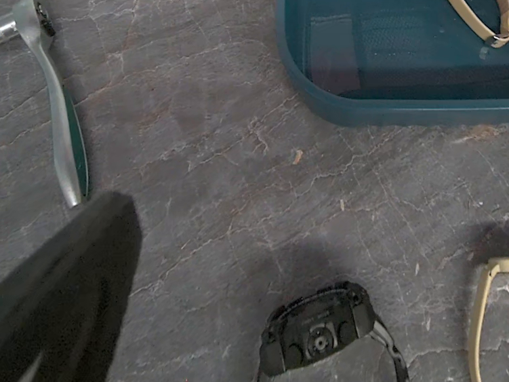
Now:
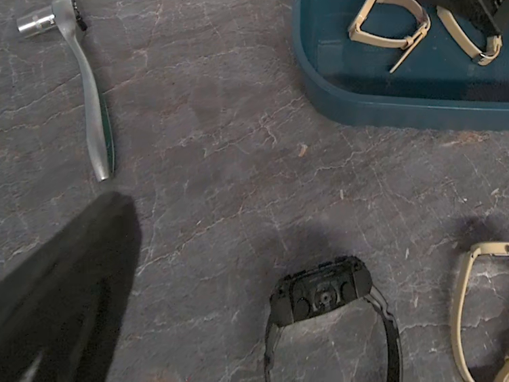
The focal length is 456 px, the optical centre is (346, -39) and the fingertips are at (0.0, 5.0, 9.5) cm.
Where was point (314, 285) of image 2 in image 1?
[308, 328]
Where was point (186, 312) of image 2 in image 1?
[172, 349]
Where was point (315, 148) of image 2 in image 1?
[311, 154]
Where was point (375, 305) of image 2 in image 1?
[380, 341]
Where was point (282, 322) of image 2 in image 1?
[273, 371]
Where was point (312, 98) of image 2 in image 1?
[305, 97]
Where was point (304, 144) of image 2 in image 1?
[299, 149]
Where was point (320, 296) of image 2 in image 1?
[315, 340]
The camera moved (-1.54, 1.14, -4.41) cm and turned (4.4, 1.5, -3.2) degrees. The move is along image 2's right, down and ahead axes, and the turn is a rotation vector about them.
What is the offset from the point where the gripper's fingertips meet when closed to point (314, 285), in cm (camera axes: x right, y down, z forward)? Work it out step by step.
Same point in image 1: (308, 328)
Lens distortion: small
Without the rotation = (308, 328) rotated by (-4.4, -1.5, 3.2) degrees = (270, 388)
Disparity in y = 388 - 285 = 103 px
Pixels from centre = 388 - (-39) = 427 px
Depth = (focal length · move down - pixels from centre · move ahead) / disparity = (456 · 1.14 - 427 · (-4.41)) / 103 = (519.84 - (-1883.07)) / 103 = 2402.91 / 103 = 23.3 cm
Right of the camera ≈ -1.6 cm
Down from the camera ≈ 15.5 cm
From the fingertips = (right, down, depth) - fingertips = (-1.6, 15.5, 23.3) - (0.0, 5.0, 9.5) = (-1.6, 10.5, 13.8) cm
Between the fingers? no
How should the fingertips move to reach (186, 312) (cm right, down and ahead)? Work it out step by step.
Same point in image 1: (172, 349)
Lens distortion: small
Without the rotation = (172, 349) rotated by (-4.4, -1.5, 3.2) degrees = (121, 407)
Disparity in y = 407 - 312 = 95 px
Pixels from centre = 407 - (-39) = 446 px
Depth = (focal length · move down - pixels from centre · move ahead) / disparity = (456 · 1.14 - 446 · (-4.41)) / 95 = (519.84 - (-1966.86)) / 95 = 2486.7 / 95 = 26.2 cm
Right of the camera ≈ -9.2 cm
Down from the camera ≈ 18.9 cm
From the fingertips = (right, down, depth) - fingertips = (-9.2, 18.9, 26.2) - (0.0, 5.0, 9.5) = (-9.2, 13.9, 16.7) cm
Between the fingers? no
